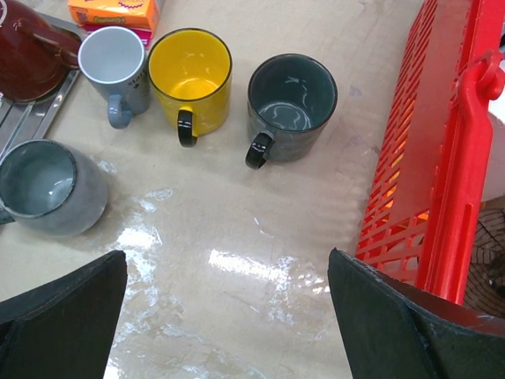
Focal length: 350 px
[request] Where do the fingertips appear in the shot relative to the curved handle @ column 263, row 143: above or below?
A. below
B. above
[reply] A
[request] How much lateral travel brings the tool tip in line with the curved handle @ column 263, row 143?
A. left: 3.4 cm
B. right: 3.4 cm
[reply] B
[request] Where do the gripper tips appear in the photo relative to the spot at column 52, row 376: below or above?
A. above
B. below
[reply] A
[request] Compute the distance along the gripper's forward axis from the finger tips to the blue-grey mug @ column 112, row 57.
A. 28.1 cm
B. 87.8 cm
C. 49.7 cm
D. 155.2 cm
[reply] A
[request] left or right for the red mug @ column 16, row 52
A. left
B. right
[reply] A
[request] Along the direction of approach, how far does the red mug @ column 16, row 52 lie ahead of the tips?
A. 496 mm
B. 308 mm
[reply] B
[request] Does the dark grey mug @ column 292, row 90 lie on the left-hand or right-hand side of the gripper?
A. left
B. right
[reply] B
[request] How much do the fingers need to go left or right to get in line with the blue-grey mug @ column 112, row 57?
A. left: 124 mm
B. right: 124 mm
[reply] A
